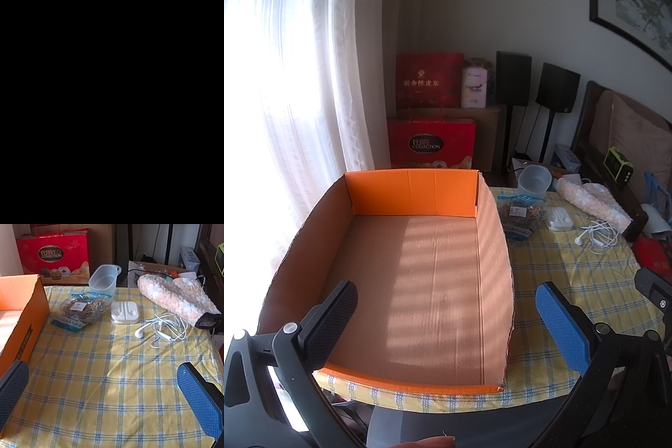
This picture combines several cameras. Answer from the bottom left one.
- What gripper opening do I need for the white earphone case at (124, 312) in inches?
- around 2.4 inches
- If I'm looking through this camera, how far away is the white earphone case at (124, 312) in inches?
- around 14.6 inches
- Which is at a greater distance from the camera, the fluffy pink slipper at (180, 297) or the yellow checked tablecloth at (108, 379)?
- the fluffy pink slipper
